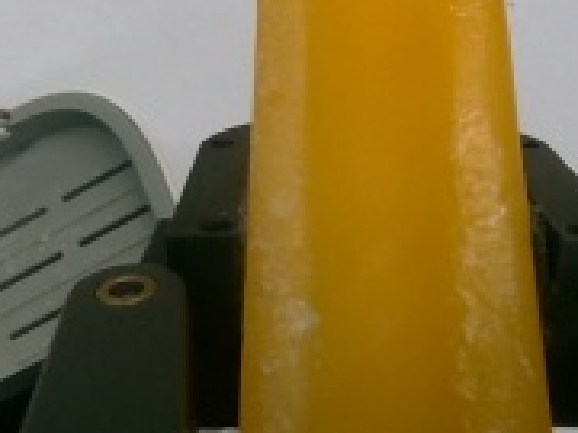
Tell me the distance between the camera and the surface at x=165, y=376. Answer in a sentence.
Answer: From where the picture was taken, the surface at x=165, y=376 is about 6 cm away.
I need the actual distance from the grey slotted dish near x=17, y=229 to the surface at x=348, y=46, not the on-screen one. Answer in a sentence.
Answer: distance from the grey slotted dish near x=17, y=229 to the surface at x=348, y=46 is roughly 17 cm
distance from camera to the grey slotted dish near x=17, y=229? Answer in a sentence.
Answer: The distance between the lens and the grey slotted dish near x=17, y=229 is 23 cm.
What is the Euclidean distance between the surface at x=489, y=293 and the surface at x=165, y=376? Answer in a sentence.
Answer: As the crow flies, the surface at x=489, y=293 to the surface at x=165, y=376 is 3 cm.
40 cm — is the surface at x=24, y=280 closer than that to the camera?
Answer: Yes.
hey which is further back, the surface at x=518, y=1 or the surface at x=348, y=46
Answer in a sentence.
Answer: Looking at the surface at x=518, y=1 and the surface at x=348, y=46, the one further back is the surface at x=518, y=1.
